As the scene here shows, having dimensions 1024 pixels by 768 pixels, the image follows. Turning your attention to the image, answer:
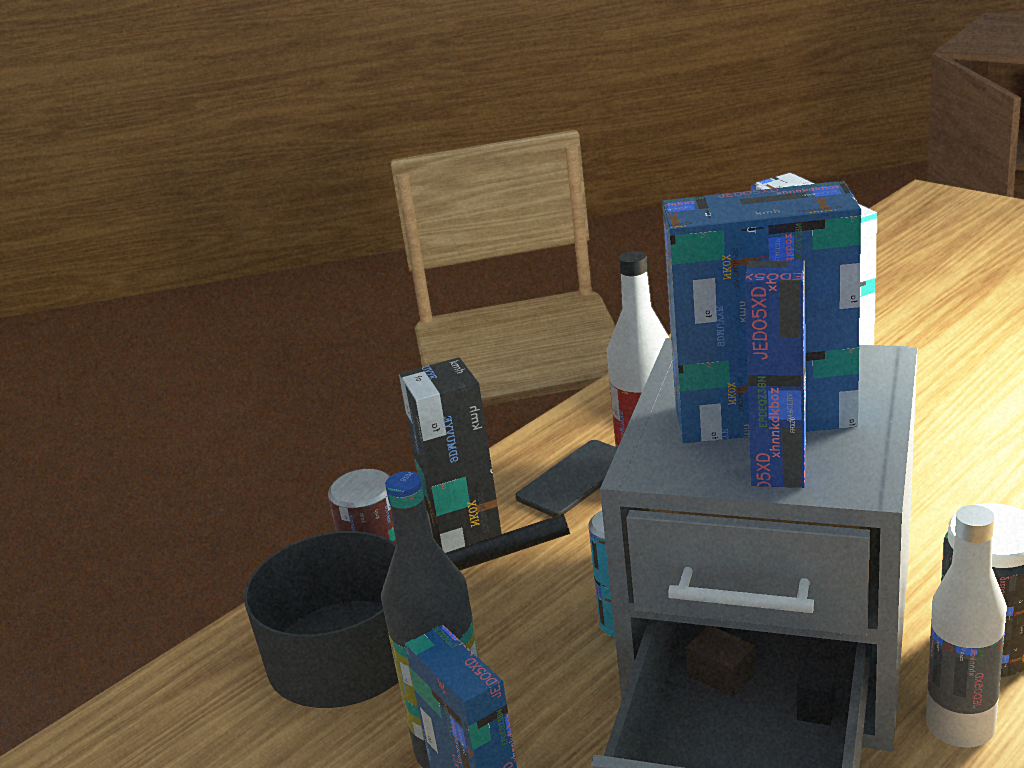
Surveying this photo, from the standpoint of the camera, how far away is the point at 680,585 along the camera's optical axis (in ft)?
3.53

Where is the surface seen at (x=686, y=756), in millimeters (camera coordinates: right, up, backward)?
(155, -332, -1142)

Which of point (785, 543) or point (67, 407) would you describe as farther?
point (67, 407)

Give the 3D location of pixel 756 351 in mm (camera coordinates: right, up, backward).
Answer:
(192, 26, -1009)

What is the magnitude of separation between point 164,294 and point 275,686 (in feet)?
11.06

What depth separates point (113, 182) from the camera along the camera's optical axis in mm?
4298

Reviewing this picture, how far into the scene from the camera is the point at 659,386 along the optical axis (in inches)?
48.66

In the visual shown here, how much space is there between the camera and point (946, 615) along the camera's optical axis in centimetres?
108.3

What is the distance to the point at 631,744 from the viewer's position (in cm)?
110.6

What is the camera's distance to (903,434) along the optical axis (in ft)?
3.65

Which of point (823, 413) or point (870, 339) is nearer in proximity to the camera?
point (823, 413)

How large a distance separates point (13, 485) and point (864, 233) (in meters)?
2.67

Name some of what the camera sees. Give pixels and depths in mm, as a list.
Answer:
- box (716, 300): 1074 mm
- phone (569, 479): 1569 mm

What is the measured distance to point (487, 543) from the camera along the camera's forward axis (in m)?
1.30

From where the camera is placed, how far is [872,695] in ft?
3.89

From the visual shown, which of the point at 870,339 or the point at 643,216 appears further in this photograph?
the point at 643,216

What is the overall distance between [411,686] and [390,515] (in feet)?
1.02

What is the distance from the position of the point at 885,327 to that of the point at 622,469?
0.84m
